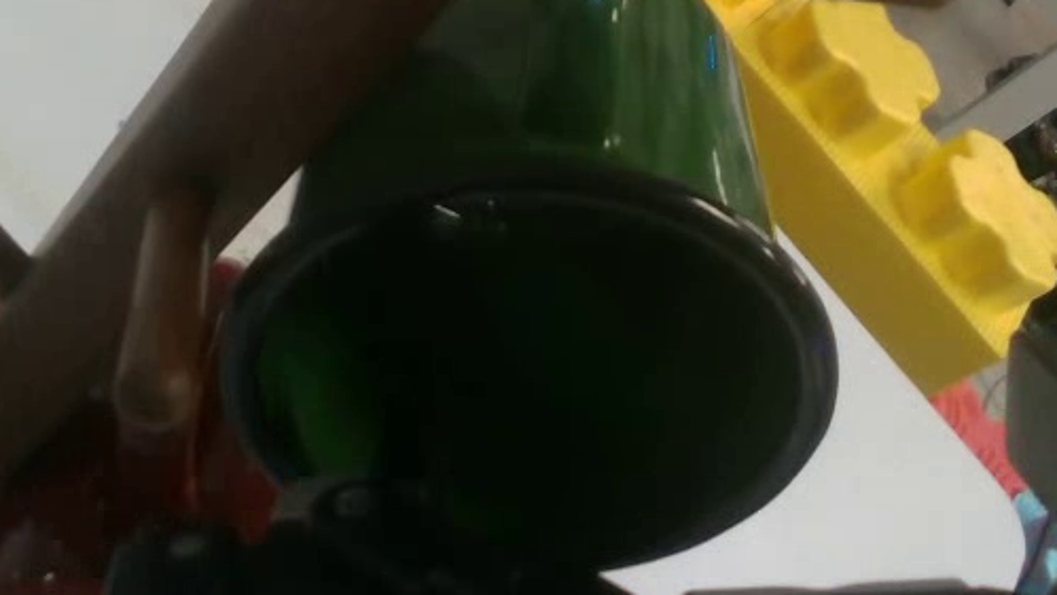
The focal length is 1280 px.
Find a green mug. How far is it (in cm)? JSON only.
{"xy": [532, 183], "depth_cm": 16.9}
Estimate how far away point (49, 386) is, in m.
0.247
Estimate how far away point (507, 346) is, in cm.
21.7
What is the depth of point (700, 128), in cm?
18.5
